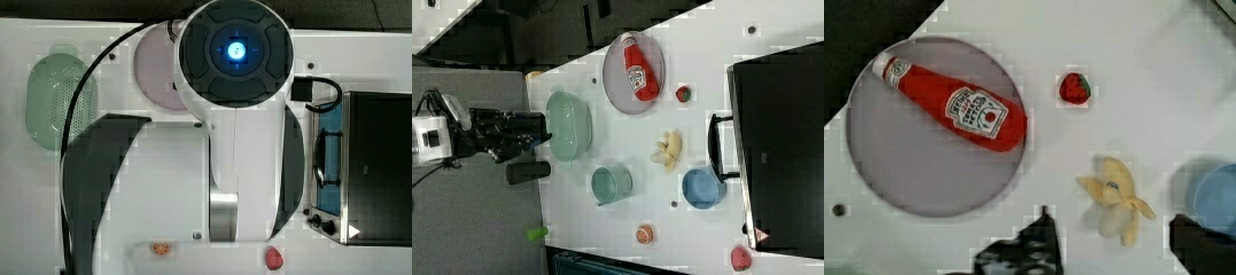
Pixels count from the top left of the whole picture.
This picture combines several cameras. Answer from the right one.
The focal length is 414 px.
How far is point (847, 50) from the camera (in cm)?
128.6
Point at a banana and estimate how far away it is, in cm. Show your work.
Location: (1115, 198)
Endpoints: (1094, 168), (1135, 238)
Span in the image = √((1135 - 1094)² + (238 - 168)²) = 81 px
True span ≈ 11.3 cm
Depth = focal length · true span / span in the image = 414 · 11.3 / 81 = 57.8 cm
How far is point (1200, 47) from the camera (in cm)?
58.4
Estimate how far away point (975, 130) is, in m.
0.527
